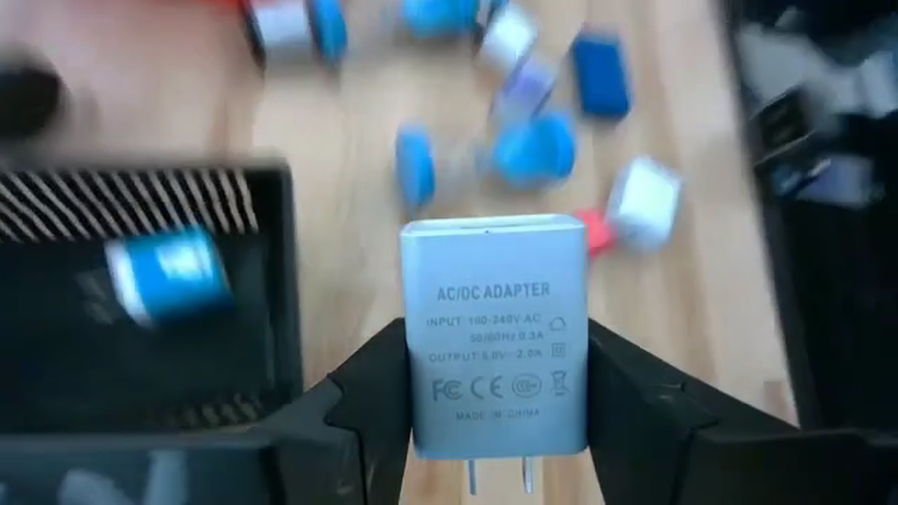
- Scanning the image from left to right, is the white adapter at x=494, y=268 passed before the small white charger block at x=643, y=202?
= yes
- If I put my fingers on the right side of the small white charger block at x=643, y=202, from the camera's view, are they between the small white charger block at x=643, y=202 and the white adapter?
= no
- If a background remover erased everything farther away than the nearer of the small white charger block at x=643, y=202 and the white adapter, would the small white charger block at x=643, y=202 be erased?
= yes
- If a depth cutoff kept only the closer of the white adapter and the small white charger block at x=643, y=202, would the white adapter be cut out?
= no
